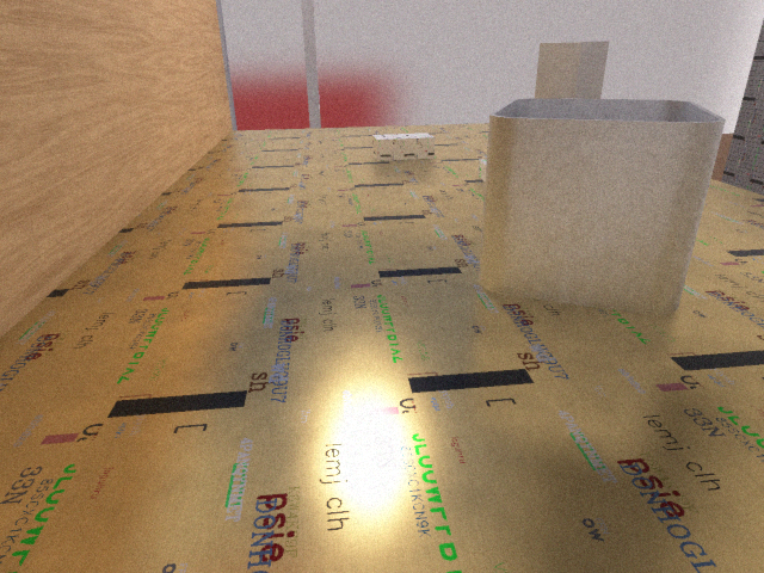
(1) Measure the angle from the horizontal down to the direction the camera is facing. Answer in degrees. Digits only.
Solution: 24
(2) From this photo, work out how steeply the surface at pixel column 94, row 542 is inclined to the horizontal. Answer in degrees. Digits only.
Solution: 0
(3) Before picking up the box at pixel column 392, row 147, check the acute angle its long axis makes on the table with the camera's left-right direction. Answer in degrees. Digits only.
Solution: 9
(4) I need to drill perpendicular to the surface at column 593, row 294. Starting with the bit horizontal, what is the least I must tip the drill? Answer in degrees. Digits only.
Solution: 0
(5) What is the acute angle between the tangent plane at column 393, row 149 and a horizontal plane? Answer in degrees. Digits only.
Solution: 90
